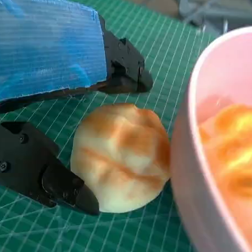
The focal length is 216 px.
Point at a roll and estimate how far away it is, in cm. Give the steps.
Location: (119, 156)
Opposite edges: (120, 103), (120, 212)
Apparent span = 212 − 103 = 109 px
Real span ≈ 7.4 cm
Depth = focal length × real span / apparent span = 216 × 7.4 / 109 = 14.7 cm
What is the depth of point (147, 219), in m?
0.16
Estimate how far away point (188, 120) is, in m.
0.10
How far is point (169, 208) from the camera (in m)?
0.16
